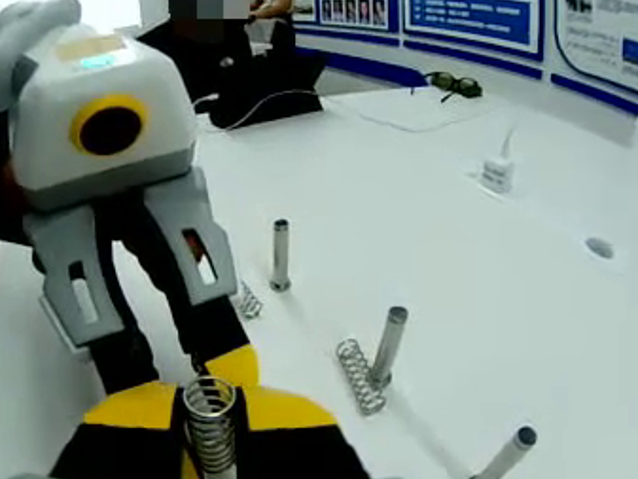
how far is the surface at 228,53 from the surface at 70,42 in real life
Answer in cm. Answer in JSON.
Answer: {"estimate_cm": 98.5}
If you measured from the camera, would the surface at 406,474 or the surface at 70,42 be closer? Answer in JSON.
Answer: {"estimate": "surface at 70,42"}
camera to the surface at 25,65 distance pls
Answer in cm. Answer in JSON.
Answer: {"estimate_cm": 10.1}
